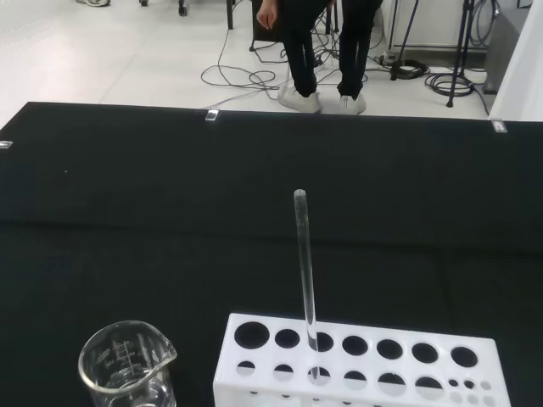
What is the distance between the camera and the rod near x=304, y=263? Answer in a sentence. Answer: It's roughly 374 mm from the lens.
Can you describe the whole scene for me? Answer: A table covered in black holds a clear glass beaker at the lower left and a white rack with round holes, with a clear rod standing in it. Beyond the table, a person in dark trousers and white shoes stands on a pale floor. Cables and stand legs are scattered around them.
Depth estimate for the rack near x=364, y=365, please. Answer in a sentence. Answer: It's 420 mm away.
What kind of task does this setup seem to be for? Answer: Handling laboratory glassware
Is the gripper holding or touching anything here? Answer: No gripper or held object is visible
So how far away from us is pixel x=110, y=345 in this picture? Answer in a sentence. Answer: It's about 446 mm away.
